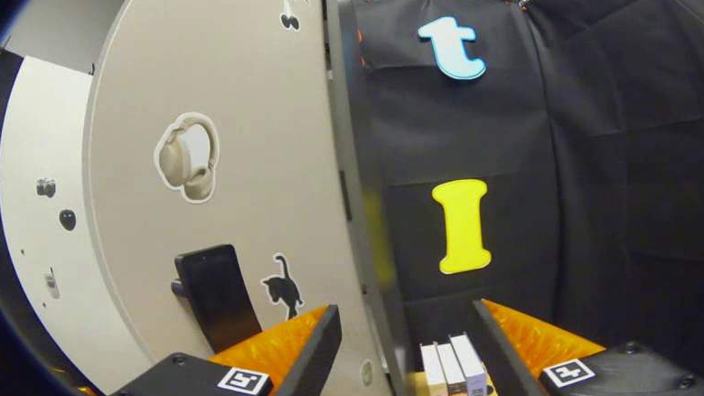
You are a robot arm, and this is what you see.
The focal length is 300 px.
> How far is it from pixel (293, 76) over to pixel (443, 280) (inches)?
27.7in.
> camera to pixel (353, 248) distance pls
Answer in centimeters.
31.6cm.
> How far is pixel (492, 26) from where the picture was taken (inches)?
29.6in.
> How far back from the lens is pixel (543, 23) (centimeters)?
67.4cm.
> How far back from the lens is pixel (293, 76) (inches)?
9.5in.
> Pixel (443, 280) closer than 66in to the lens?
Yes.
